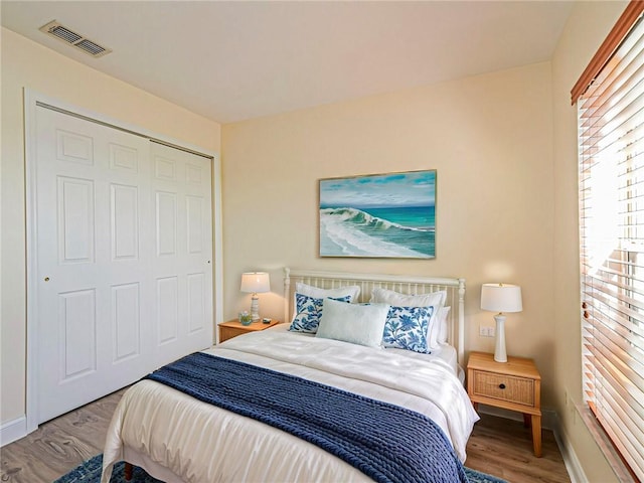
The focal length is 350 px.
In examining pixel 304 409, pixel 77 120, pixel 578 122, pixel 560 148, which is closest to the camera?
pixel 304 409

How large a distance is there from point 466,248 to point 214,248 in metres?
2.72

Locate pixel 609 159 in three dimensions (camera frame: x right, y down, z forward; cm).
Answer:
(132, -38, 160)

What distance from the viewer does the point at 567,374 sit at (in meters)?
2.21

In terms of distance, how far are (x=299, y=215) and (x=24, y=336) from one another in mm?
2391

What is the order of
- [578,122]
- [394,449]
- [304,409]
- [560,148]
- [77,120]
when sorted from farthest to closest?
[77,120] → [560,148] → [578,122] → [304,409] → [394,449]

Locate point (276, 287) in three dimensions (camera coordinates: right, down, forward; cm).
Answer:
(-50, 50, 378)

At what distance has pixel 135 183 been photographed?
3205 millimetres

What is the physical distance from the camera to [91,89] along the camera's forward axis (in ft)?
9.32

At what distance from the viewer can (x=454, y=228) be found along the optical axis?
2.92m

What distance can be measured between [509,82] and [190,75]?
2575mm

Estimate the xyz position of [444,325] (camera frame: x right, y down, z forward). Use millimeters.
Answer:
(965, 663, 2742)

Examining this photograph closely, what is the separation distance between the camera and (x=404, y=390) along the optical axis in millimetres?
1793

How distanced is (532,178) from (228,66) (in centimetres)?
251

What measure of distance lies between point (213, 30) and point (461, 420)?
277 centimetres

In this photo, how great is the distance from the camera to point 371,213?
3238 millimetres

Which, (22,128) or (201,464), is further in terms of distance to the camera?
(22,128)

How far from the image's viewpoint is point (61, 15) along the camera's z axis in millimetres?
2160

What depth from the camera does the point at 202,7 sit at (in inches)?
80.9

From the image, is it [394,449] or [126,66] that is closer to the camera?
[394,449]

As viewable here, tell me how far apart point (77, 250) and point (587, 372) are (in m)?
3.54

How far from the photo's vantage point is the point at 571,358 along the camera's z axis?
2115 mm

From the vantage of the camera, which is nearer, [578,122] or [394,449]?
[394,449]
